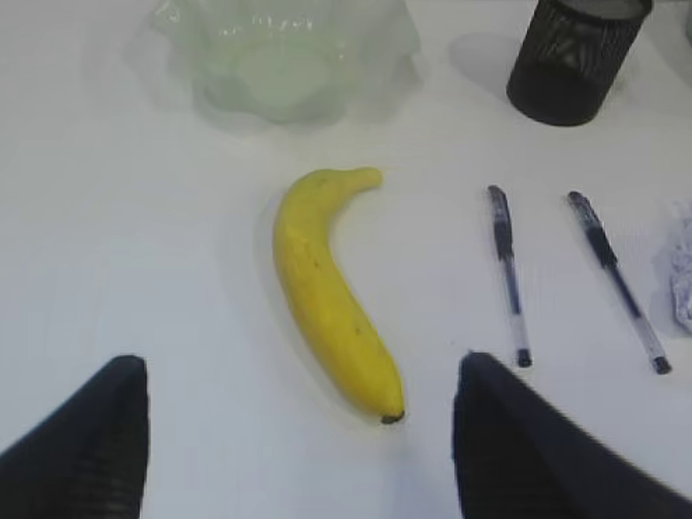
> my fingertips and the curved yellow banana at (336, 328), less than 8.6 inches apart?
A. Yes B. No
B
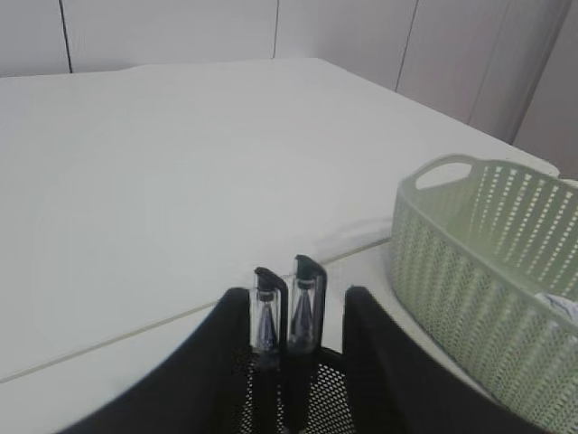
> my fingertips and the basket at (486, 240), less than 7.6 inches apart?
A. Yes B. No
B
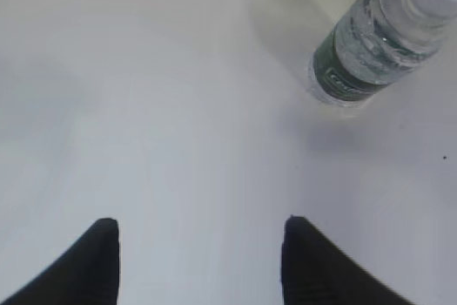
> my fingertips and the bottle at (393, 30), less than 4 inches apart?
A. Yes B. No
B
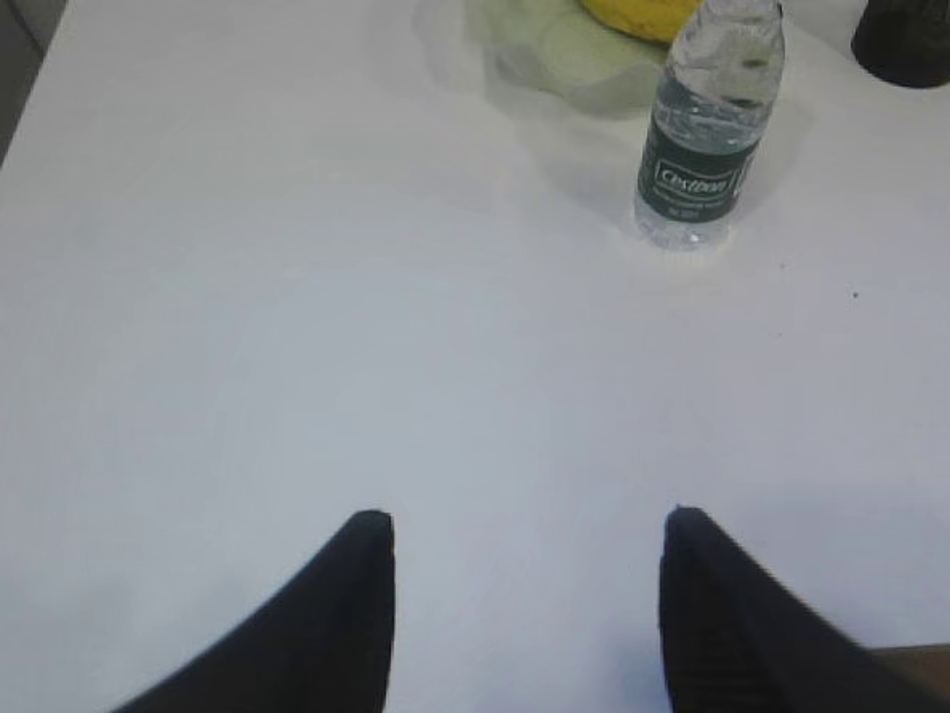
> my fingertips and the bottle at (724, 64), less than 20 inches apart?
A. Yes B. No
A
